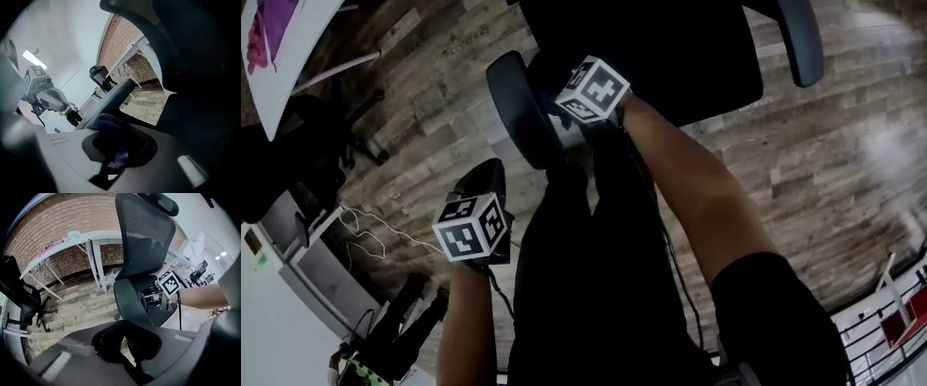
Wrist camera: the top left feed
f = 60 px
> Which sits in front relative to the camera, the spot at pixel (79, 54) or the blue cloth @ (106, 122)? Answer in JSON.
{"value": "blue cloth @ (106, 122)"}
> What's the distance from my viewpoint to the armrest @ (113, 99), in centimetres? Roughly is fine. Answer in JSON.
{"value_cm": 10}
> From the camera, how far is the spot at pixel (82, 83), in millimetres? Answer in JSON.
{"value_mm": 2448}
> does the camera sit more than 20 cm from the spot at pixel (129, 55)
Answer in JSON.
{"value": true}
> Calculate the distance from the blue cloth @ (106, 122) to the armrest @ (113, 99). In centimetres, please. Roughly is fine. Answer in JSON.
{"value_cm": 4}
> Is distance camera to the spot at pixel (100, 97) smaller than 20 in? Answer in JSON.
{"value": false}
